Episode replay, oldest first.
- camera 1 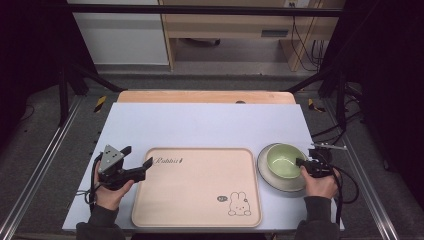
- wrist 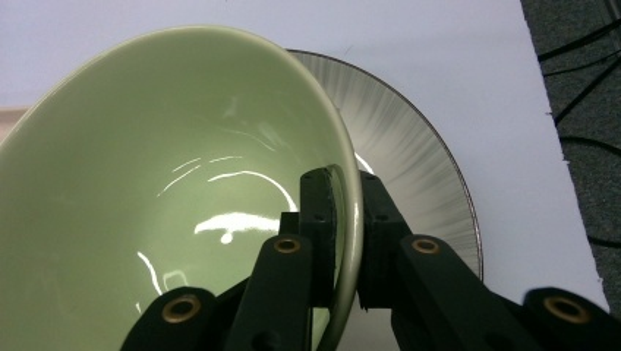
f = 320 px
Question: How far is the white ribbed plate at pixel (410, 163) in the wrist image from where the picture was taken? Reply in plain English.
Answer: From where the picture was taken, the white ribbed plate at pixel (410, 163) in the wrist image is about 5.1 in away.

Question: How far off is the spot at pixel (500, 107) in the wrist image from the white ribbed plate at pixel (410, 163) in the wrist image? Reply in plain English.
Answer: The 3D distance between the white ribbed plate at pixel (410, 163) in the wrist image and the spot at pixel (500, 107) in the wrist image comes to 2.3 in.

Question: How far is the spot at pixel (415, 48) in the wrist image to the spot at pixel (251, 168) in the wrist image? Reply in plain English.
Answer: As the crow flies, the spot at pixel (415, 48) in the wrist image to the spot at pixel (251, 168) in the wrist image is 4.2 in.

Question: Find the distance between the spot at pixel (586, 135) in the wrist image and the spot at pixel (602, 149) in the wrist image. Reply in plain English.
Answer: The vector from the spot at pixel (586, 135) in the wrist image to the spot at pixel (602, 149) in the wrist image has a length of 2.0 in.

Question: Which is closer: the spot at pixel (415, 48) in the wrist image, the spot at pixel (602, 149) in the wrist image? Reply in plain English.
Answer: Of the spot at pixel (415, 48) in the wrist image and the spot at pixel (602, 149) in the wrist image, the shallower in depth is the spot at pixel (415, 48) in the wrist image.

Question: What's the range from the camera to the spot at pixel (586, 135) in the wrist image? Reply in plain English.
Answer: Relative to the camera, the spot at pixel (586, 135) in the wrist image sits at a depth of 32.9 in.

